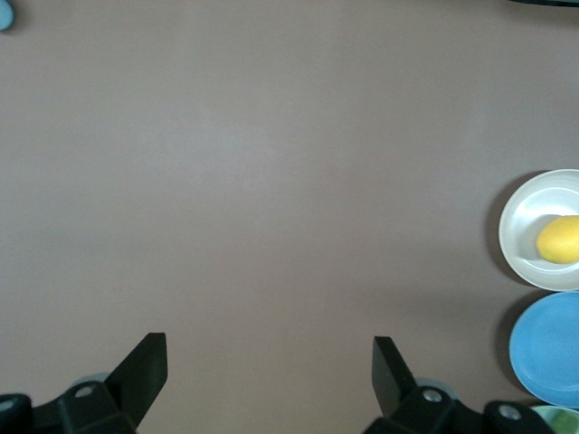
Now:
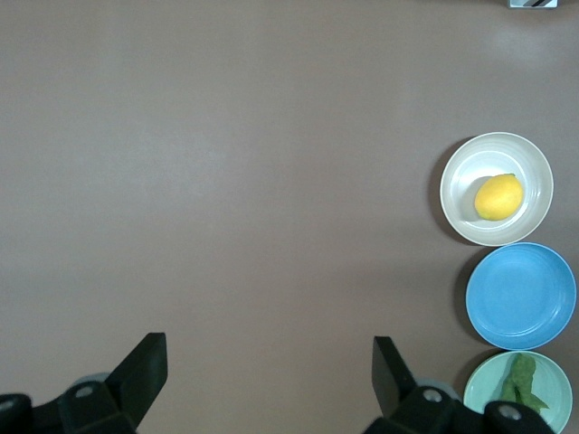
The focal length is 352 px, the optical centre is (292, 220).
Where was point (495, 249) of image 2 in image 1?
[552, 293]
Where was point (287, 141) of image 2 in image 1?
[346, 148]
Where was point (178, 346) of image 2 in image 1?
[207, 334]
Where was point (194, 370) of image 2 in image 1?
[219, 360]
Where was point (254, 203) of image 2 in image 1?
[304, 206]
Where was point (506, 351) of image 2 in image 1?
[546, 404]
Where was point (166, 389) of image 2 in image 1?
[188, 373]
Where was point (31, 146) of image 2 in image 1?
[101, 120]
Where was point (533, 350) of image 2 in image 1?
[576, 409]
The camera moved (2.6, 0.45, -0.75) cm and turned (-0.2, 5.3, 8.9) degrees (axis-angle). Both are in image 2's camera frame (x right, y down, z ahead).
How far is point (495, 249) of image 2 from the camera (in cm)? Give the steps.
Same point in image 1: (552, 293)
Lens distortion: small
With the camera's turn undone = (552, 293) rotated by (0.2, -5.3, -8.9) degrees = (512, 251)
Parallax in x = 512 - 495 = 17 px
Pixels from centre = 512 - 292 = 220 px
Depth = (focal length * move right - pixels from centre * move ahead) / parallax = (352 * 2.6 - 220 * (-0.75)) / 17 = (915.2 - (-165)) / 17 = 1080.2 / 17 = 63.5 cm
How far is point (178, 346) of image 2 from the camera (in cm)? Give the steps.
Same point in image 1: (207, 334)
Lens distortion: small
With the camera's turn undone = (207, 334) rotated by (0.2, -5.3, -8.9) degrees = (191, 350)
Parallax in x = 191 - 178 = 13 px
Pixels from centre = 191 - 292 = -101 px
Depth = (focal length * move right - pixels from centre * move ahead) / parallax = (352 * 2.6 - (-101) * (-0.75)) / 13 = (915.2 - 75.75) / 13 = 839.45 / 13 = 64.6 cm
